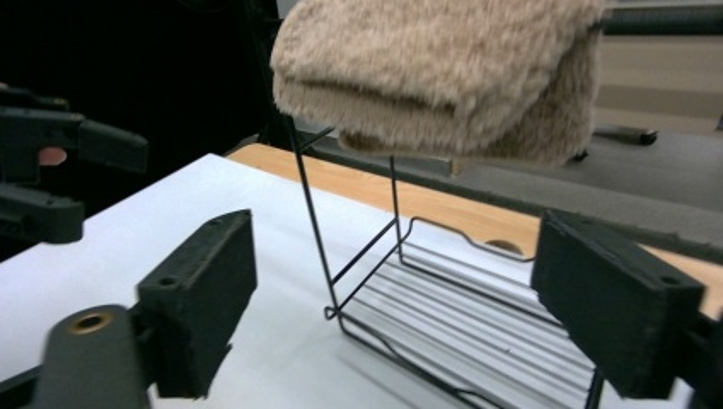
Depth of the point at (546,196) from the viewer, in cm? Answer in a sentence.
Along the camera's viewing axis, the point at (546,196) is 146.3 cm out.
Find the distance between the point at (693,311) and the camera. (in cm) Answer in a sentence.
In this image, the depth of the point at (693,311) is roughly 6.3 cm.
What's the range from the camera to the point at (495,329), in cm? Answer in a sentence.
The camera's distance to the point at (495,329) comes out to 33.1 cm.
